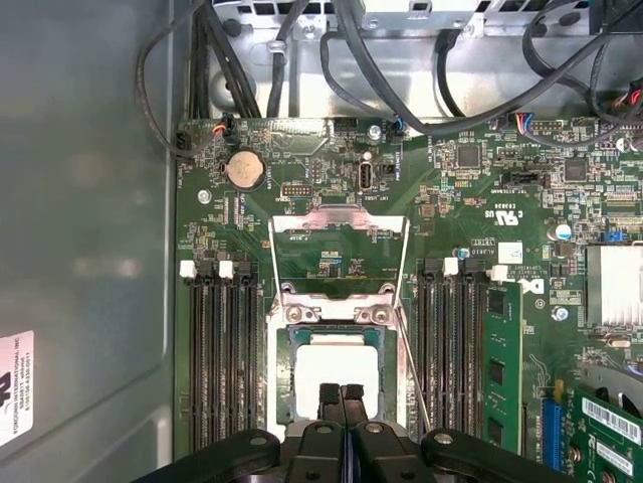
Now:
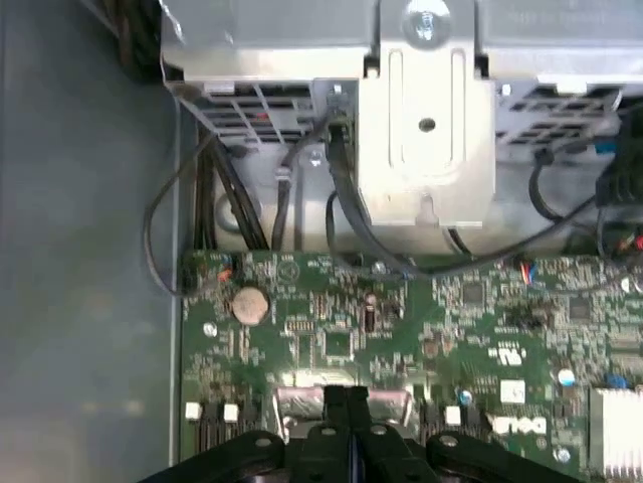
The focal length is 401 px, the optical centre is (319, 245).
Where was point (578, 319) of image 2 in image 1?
[574, 179]
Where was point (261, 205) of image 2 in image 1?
[256, 83]
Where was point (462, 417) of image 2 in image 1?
[460, 269]
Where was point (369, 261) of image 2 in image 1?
[365, 125]
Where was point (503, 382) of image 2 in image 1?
[501, 244]
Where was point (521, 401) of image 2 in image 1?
[519, 263]
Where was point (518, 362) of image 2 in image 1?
[515, 223]
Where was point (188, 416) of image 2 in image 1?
[183, 274]
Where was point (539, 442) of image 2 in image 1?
[537, 303]
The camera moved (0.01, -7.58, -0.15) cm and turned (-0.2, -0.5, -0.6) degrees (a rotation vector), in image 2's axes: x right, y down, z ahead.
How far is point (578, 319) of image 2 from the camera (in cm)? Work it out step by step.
Same point in image 1: (574, 179)
Lens distortion: small
With the camera's turn undone = (574, 179) rotated by (0.2, 0.5, 0.6) degrees = (580, 180)
Shift in y = 180 - 319 = -139 px
Pixels from centre = 180 - 245 = -65 px
Depth = (focal length * move down - pixels from centre * move ahead) / shift = (401 * (-7.58) - (-65) * (-0.15)) / (-139) = (-3039.58 - 9.75) / (-139) = -3049.33 / (-139) = 21.9 cm
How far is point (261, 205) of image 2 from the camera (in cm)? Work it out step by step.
Same point in image 1: (256, 83)
Lens distortion: small
With the camera's turn undone = (256, 83) rotated by (0.2, 0.5, 0.6) degrees = (261, 81)
Shift in y = 81 - 205 = -124 px
Pixels from centre = 81 - 245 = -164 px
Depth = (focal length * move down - pixels from centre * move ahead) / shift = (401 * (-7.58) - (-164) * (-0.15)) / (-124) = (-3039.58 - 24.6) / (-124) = -3064.18 / (-124) = 24.7 cm
